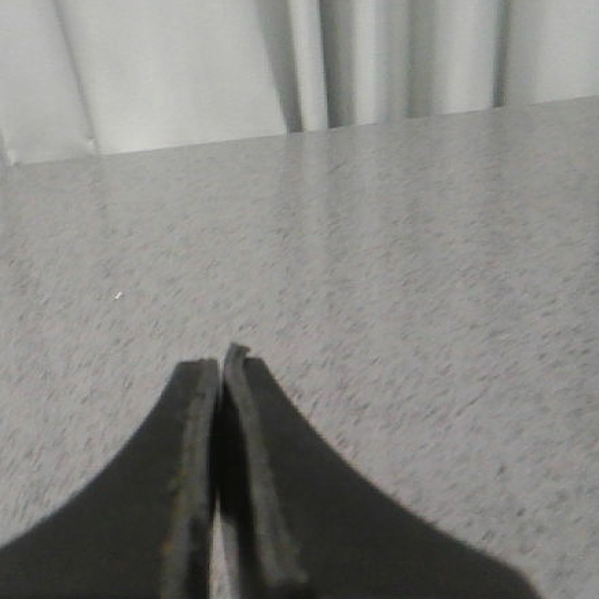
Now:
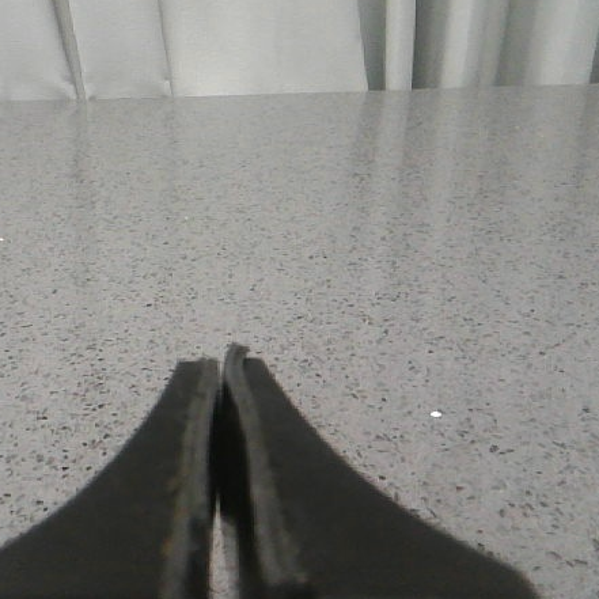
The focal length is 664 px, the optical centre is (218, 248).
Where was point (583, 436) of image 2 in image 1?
[503, 501]
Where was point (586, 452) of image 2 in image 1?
[506, 518]
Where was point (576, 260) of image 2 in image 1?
[488, 306]
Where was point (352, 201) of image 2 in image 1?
[279, 260]
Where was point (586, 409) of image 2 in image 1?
[504, 470]
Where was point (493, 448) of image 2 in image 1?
hidden
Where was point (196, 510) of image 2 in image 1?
on the gripper
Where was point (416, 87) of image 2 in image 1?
[332, 126]
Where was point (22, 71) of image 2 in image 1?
out of view
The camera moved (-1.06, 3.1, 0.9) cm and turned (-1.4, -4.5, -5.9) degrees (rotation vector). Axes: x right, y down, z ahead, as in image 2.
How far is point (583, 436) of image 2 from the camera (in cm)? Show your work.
In image 1: (503, 501)
Lens distortion: small
Without the rotation = (503, 501) rotated by (1.4, 4.5, 5.9) degrees = (536, 523)
Shift in y = 523 - 436 = 87 px
Pixels from centre = 523 - 248 = 275 px
Depth = (focal length * move down - pixels from centre * move ahead) / shift = (664 * 3.1 - 275 * 0.9) / 87 = (2058.4 - 247.5) / 87 = 1810.9 / 87 = 20.8 cm
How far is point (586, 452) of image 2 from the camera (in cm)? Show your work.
In image 1: (506, 518)
Lens distortion: small
Without the rotation = (506, 518) rotated by (1.4, 4.5, 5.9) degrees = (537, 540)
Shift in y = 540 - 452 = 88 px
Pixels from centre = 540 - 248 = 292 px
Depth = (focal length * move down - pixels from centre * move ahead) / shift = (664 * 3.1 - 292 * 0.9) / 88 = (2058.4 - 262.8) / 88 = 1795.6 / 88 = 20.4 cm
